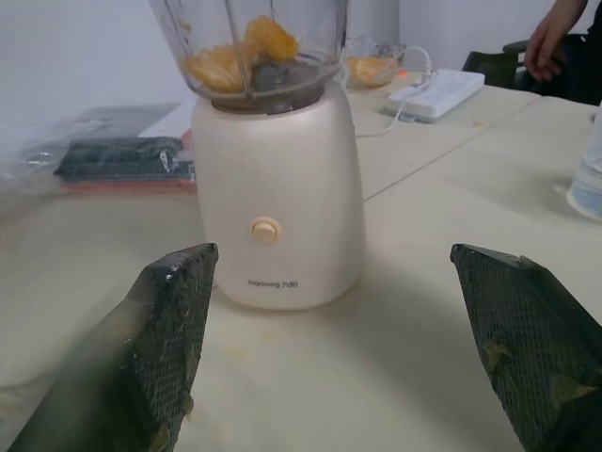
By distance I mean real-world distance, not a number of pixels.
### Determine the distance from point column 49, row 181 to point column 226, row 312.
Approximately 32.0 cm.

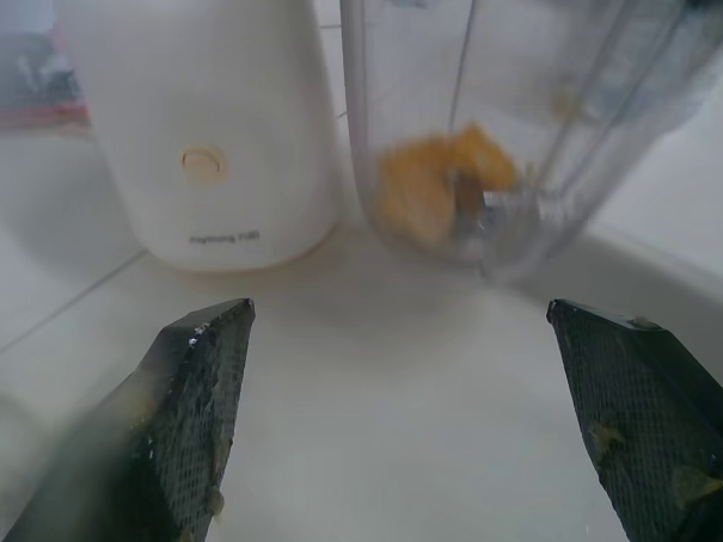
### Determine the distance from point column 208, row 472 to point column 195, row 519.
Approximately 0.7 cm.

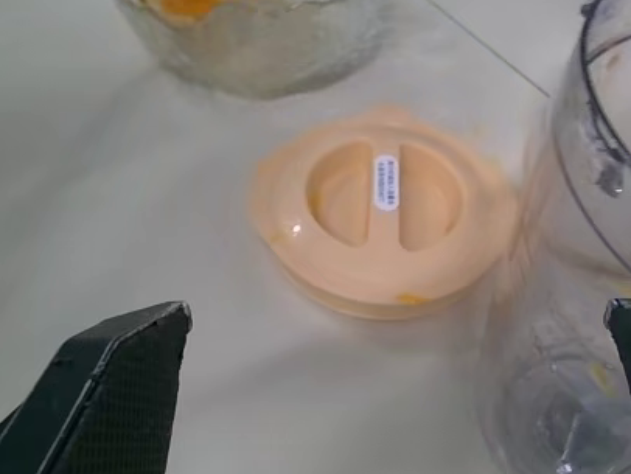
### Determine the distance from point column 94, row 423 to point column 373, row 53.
Approximately 39.6 cm.

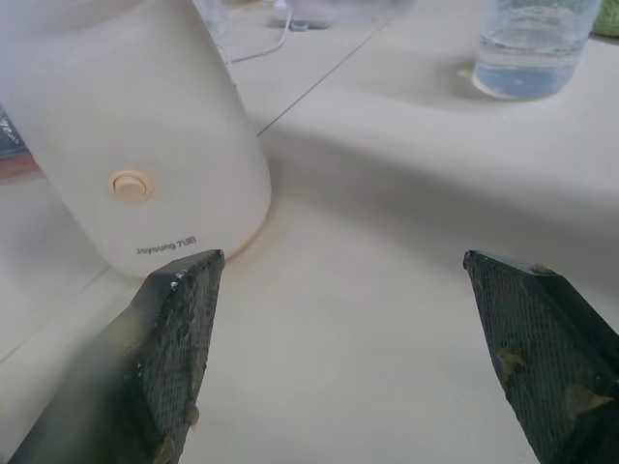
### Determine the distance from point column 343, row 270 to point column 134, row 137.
Approximately 13.5 cm.

